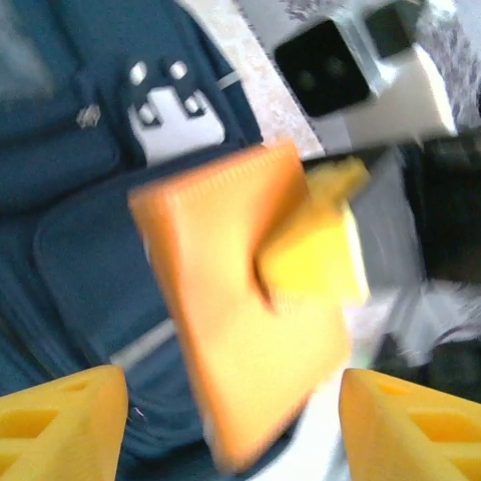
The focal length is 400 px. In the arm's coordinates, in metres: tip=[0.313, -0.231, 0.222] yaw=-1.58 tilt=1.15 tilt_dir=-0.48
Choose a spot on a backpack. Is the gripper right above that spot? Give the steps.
Backpack: pixel (57, 105)
Where the gripper would land: (11, 417)
Error right in the image: about -0.019 m (measured parallel to the ground, though from here the point appears right of the landing spot)
Error up in the image: about 0.198 m
Image right, in the arm's axes = (cos(yaw), sin(yaw)) = (cos(-1.58), sin(-1.58)) = (-0.009, -1.000)
Image up, in the arm's axes = (-sin(yaw), cos(yaw)) = (1.000, -0.009)
Move = error right * image right + error up * image up = -0.019 * (-0.009, -1.000) + 0.198 * (1.000, -0.009) = (0.198, 0.017) m
Target = tip + move = (0.313, -0.231) + (0.198, 0.017) = (0.511, -0.214) m
Length of the move = sqrt(0.198^2 + 0.017^2) = 0.199 m
Lined up (within 0.02 m)? 0.199 >= 0.02, so no
